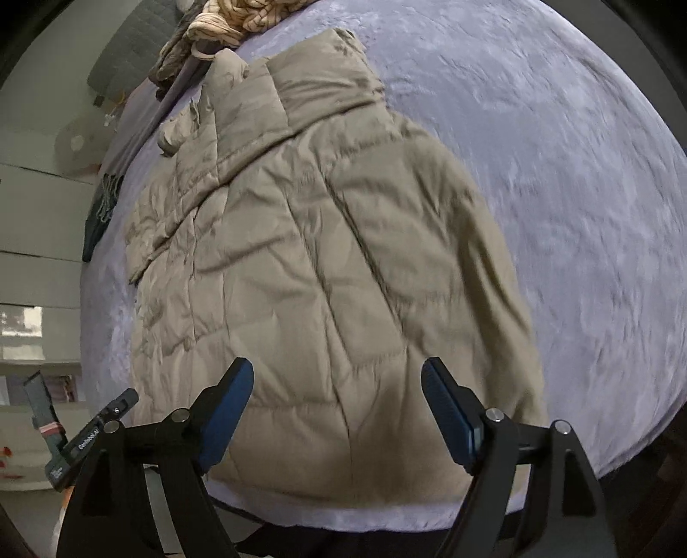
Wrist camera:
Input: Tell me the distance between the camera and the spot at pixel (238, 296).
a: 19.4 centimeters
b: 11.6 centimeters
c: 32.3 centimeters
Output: a
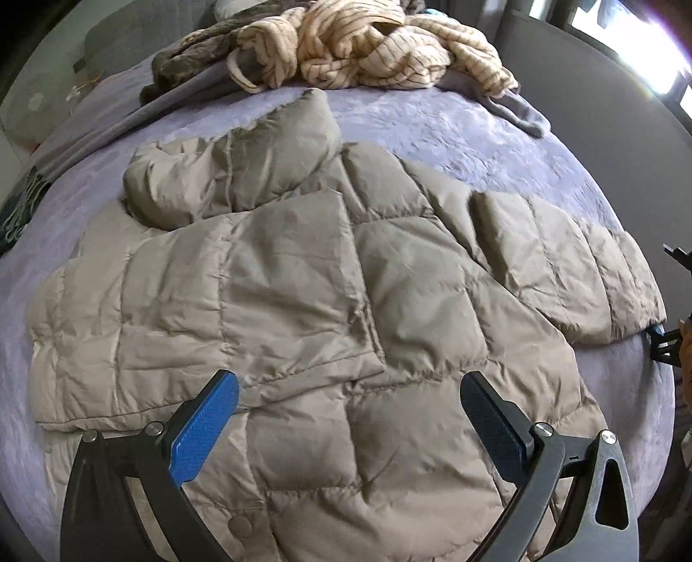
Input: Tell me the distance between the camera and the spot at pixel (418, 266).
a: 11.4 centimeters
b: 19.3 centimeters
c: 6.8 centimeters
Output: b
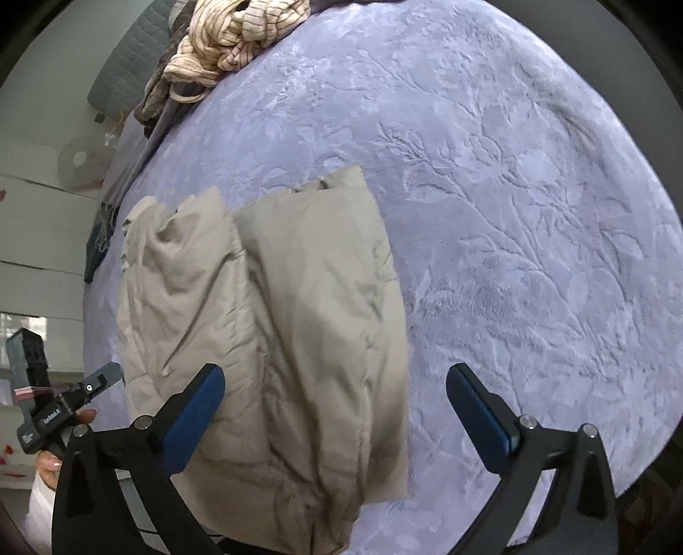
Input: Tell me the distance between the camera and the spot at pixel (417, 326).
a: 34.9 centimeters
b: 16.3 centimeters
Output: b
